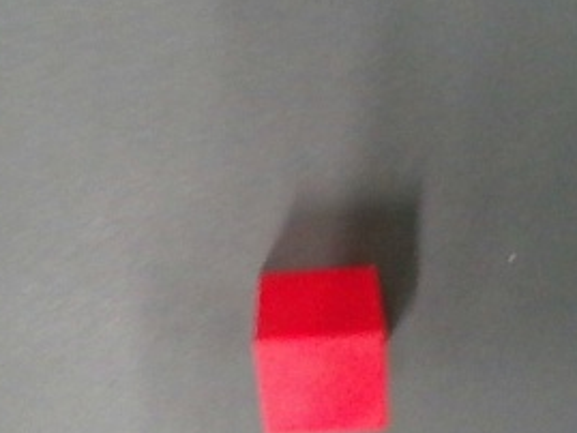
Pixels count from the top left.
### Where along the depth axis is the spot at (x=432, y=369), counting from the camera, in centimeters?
27.3 centimeters

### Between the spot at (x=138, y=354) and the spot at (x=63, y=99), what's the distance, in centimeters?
8.8 centimeters

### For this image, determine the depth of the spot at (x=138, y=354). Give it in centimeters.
27.1 centimeters

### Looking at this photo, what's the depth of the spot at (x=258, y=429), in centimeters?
28.5 centimeters

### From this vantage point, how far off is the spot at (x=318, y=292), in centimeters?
24.3 centimeters

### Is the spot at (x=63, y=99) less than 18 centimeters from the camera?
No

